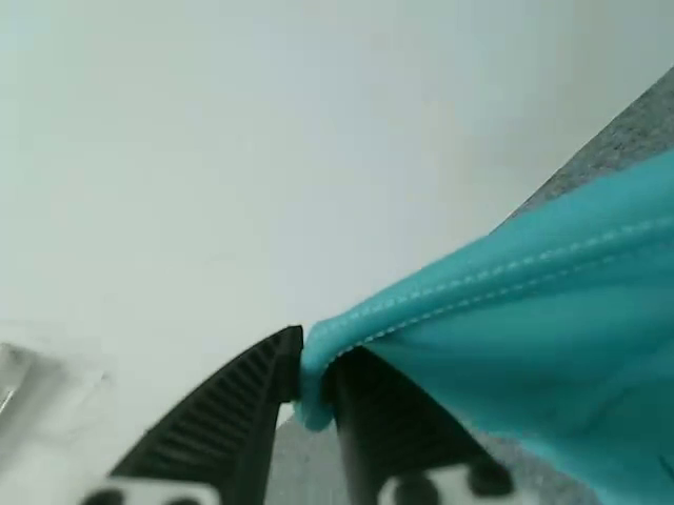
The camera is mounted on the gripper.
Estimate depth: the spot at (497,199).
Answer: Around 42.2 centimeters.
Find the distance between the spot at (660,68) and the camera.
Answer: I'd estimate 36.4 centimeters.
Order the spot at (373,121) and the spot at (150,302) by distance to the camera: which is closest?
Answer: Looks like the spot at (373,121).
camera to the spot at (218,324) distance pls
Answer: It's about 48.4 centimeters away.
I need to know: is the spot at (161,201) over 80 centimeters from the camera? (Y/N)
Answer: N
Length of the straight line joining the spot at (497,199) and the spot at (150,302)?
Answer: Around 34.0 centimeters, point to point.
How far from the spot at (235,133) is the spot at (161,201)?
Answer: Approximately 9.0 centimeters.
